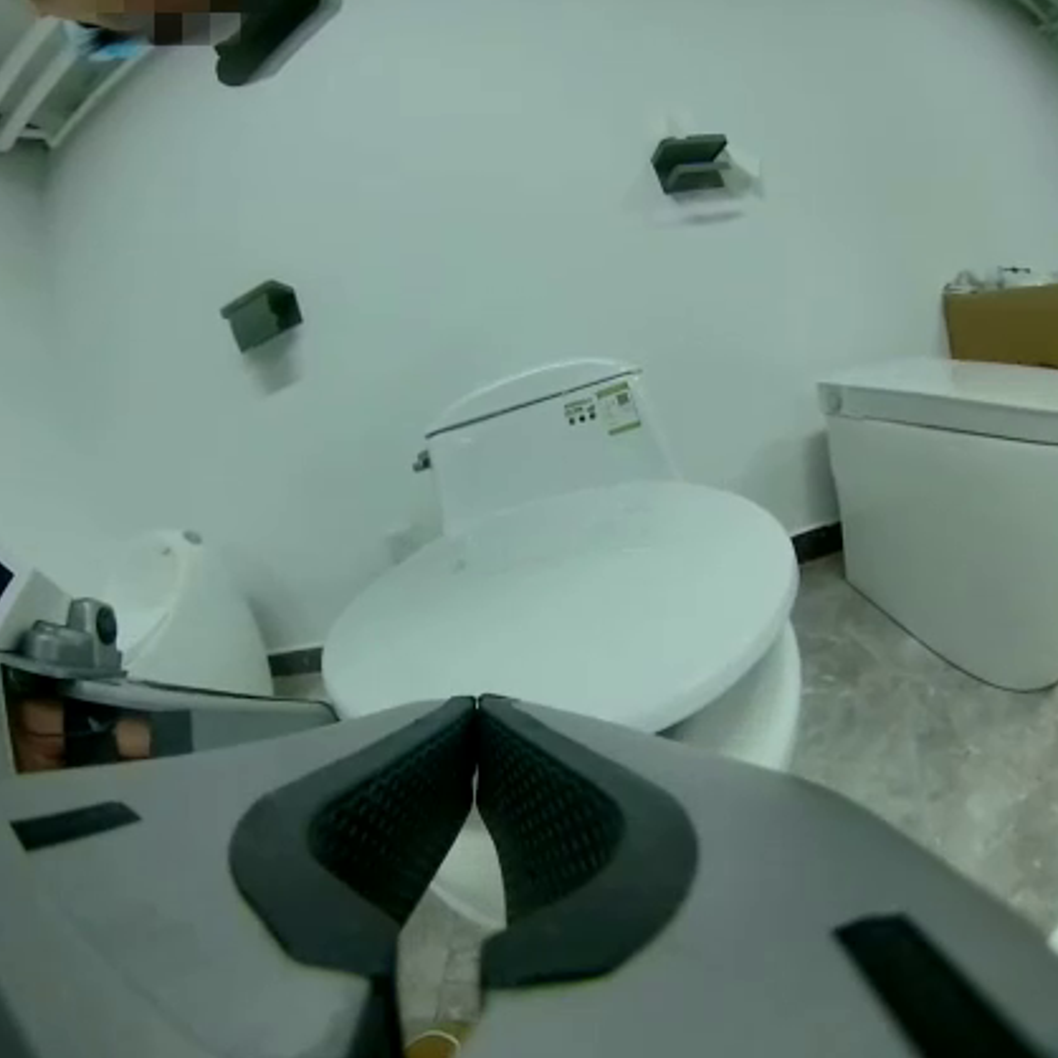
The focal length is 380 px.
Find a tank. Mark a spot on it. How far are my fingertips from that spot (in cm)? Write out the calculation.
Where the fingertips would meet: at (456, 676), depth ≈ 10.7 cm
Tank: at (542, 444), depth ≈ 59.3 cm
Forward = object depth − fingertip depth = 59.3 − 10.7 = 48.6 cm
Right of the fingertips ≈ 10.6 cm
Down from the fingertips ≈ -13.7 cm
Distance = √(forward² + right² + down²) = √(48.6² + 10.6² + (-13.7)²) = 51.6 cm
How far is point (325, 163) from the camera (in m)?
0.805
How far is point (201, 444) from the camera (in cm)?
104.9
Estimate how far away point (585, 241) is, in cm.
78.8
